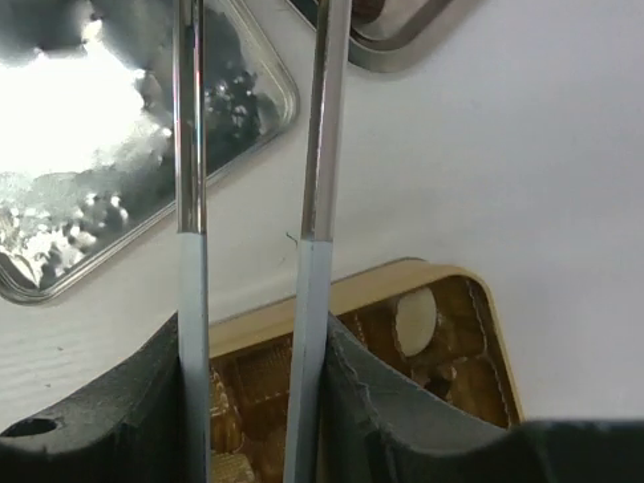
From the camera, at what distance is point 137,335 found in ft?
0.979

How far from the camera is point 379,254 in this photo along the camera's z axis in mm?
328

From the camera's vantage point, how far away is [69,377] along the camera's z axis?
291 millimetres

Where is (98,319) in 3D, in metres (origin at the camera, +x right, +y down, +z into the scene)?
(-0.119, 0.041, 0.293)

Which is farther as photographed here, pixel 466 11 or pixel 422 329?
pixel 466 11

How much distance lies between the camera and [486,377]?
294 millimetres

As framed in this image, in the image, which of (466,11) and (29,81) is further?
(466,11)

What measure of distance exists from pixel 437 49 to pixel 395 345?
0.541 feet

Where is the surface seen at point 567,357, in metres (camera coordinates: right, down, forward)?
(0.146, 0.070, 0.361)

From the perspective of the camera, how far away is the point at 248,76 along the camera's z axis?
0.302 metres

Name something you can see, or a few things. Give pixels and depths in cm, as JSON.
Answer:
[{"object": "tin", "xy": [389, 280], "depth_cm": 28.6}]

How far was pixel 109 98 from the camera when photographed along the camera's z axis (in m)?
0.285

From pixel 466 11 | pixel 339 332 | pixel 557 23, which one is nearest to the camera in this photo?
pixel 339 332

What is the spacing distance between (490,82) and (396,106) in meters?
0.057

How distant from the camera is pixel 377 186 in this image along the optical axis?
32.5cm

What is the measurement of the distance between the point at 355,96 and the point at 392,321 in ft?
0.406

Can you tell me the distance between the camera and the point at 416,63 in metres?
0.315

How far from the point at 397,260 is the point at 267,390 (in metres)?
0.105
